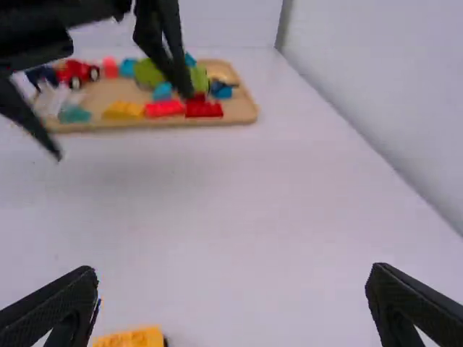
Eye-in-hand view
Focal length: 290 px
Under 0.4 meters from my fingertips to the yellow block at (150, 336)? yep
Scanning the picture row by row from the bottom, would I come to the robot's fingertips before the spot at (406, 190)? yep
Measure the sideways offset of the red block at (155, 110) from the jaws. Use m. left by 0.132 meters
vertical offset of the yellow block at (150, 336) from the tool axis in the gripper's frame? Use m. down by 0.126 meters
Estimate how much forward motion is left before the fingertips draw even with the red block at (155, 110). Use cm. roughly 40.5 centimeters
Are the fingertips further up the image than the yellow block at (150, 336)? yep
